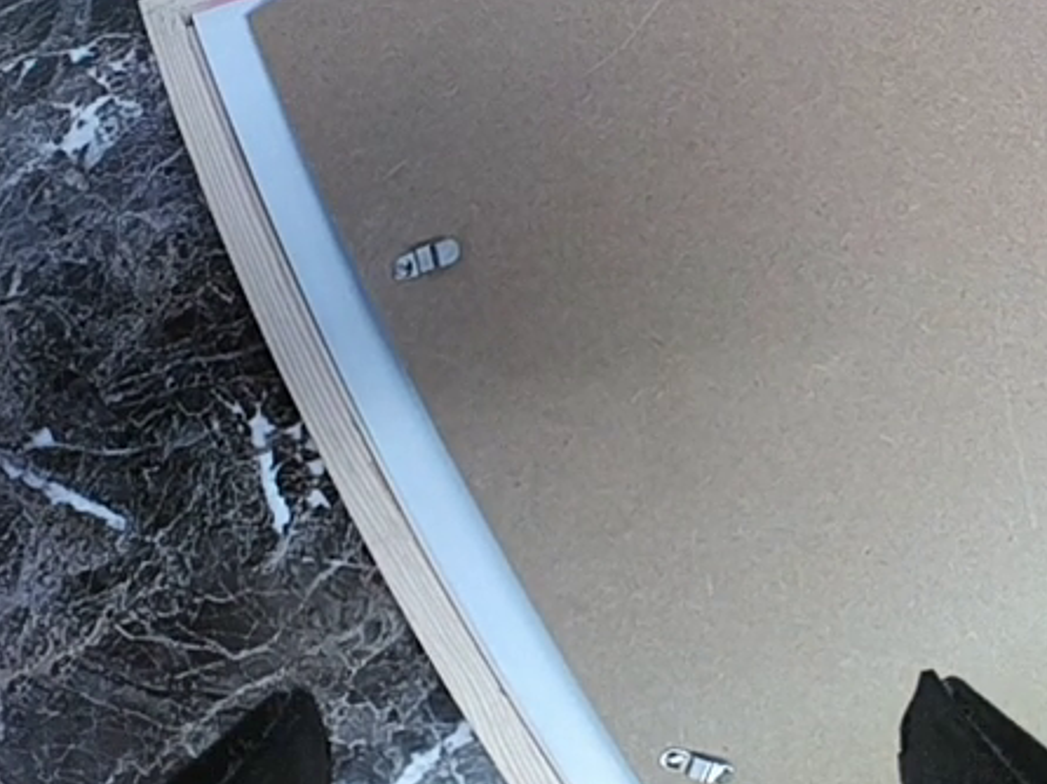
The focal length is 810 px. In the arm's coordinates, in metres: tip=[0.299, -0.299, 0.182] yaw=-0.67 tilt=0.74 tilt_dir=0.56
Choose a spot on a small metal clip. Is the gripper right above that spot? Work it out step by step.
Small metal clip: pixel (710, 771)
Where the gripper would land: (470, 614)
Gap right in the image ≈ 0.076 m
Gap up in the image ≈ -0.057 m
Image right, in the arm's axes = (cos(yaw), sin(yaw)) = (cos(-0.67), sin(-0.67)) = (0.784, -0.621)
Image up, in the arm's axes = (-sin(yaw), cos(yaw)) = (0.621, 0.784)
Move = gap right * image right + gap up * image up = 0.076 * (0.784, -0.621) + (-0.057) * (0.621, 0.784) = (0.024, -0.092) m
New position = tip + move = (0.299, -0.299) + (0.024, -0.092) = (0.323, -0.391) m
Length of the move = sqrt(0.024^2 + (-0.092)^2) = 0.095 m
Lined up (within 0.02 m)? 0.095 >= 0.02, so no
